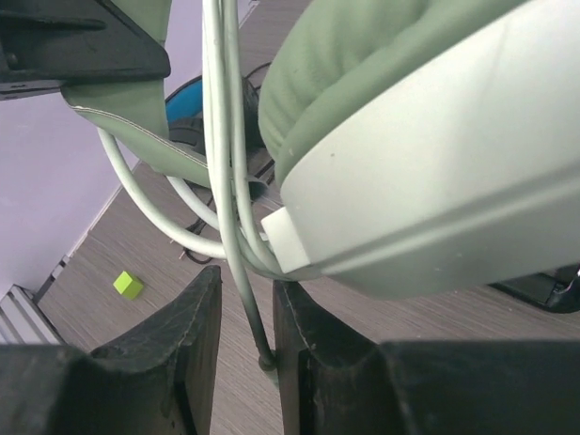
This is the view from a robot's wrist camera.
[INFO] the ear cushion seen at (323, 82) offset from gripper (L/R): 1.6 cm right
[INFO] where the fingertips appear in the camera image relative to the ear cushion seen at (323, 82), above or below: below
